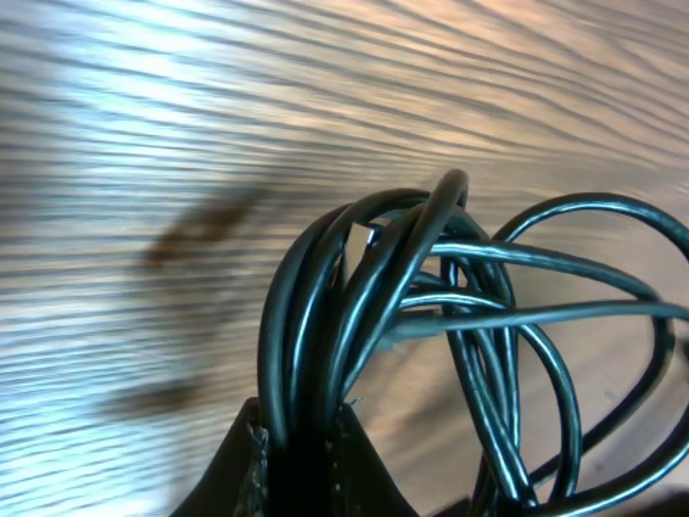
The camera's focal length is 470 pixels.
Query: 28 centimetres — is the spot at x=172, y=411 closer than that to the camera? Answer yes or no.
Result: yes
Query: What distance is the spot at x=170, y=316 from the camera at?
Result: 12.4 centimetres
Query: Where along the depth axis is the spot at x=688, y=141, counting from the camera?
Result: 29.3 centimetres
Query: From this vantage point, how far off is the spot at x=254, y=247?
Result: 13.5 centimetres
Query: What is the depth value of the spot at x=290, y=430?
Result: 8.1 centimetres
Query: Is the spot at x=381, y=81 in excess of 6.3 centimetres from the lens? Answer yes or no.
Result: yes
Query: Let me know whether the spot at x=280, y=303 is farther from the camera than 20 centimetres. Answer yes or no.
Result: no
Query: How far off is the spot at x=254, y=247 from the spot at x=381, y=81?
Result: 6.5 centimetres
